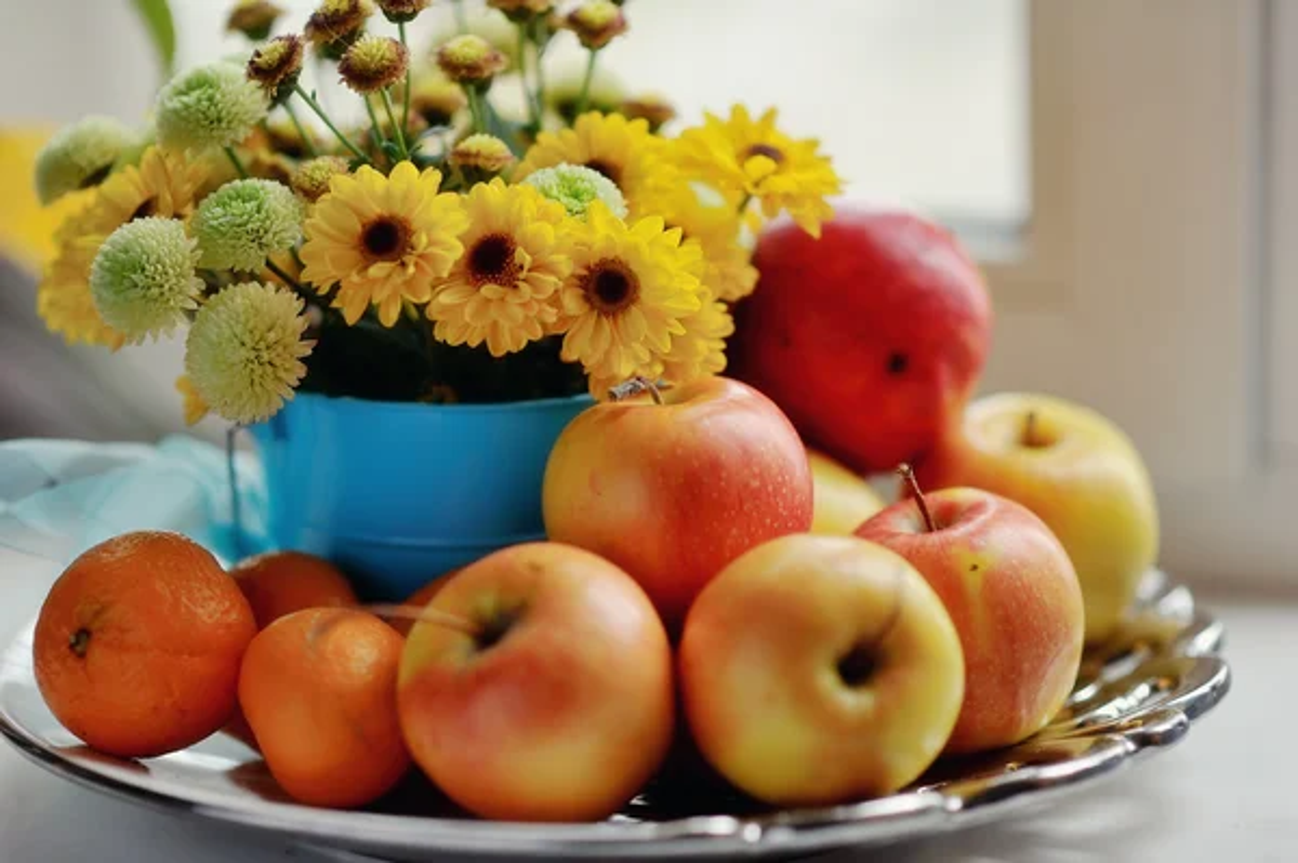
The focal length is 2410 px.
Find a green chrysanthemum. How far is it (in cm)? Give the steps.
Location: (247, 351)
Edge pixels: (228, 418), (267, 286)
Span in the image = sqrt((267 - 228)^2 + (418 - 286)^2) = 138 px
Physical span: about 3.9 cm
Distance from the camera = focal length * physical span / span in the image = 2410 * 3.9 / 138 = 68.1 cm
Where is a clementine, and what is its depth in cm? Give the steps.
Location: (141, 645)
Edge pixels: (98, 749), (187, 539)
Span in the image = sqrt((187 - 98)^2 + (749 - 539)^2) = 228 px
Physical span: about 6.4 cm
Distance from the camera = focal length * physical span / span in the image = 2410 * 6.4 / 228 = 67.6 cm
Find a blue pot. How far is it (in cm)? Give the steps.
Location: (407, 481)
Edge pixels: (269, 494), (541, 472)
Span in the image = sqrt((541 - 269)^2 + (494 - 472)^2) = 273 px
Physical span: about 8.4 cm
Distance from the camera = focal length * physical span / span in the image = 2410 * 8.4 / 273 = 74.2 cm
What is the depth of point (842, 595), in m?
0.622
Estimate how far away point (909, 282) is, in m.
0.800
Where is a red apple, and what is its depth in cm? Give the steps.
Location: (820, 671)
Edge pixels: (680, 662), (963, 680)
Span in the image = sqrt((963 - 680)^2 + (680 - 662)^2) = 284 px
Physical span: about 7.3 cm
Distance from the camera = focal length * physical span / span in the image = 2410 * 7.3 / 284 = 61.9 cm
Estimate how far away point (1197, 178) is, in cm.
90.1
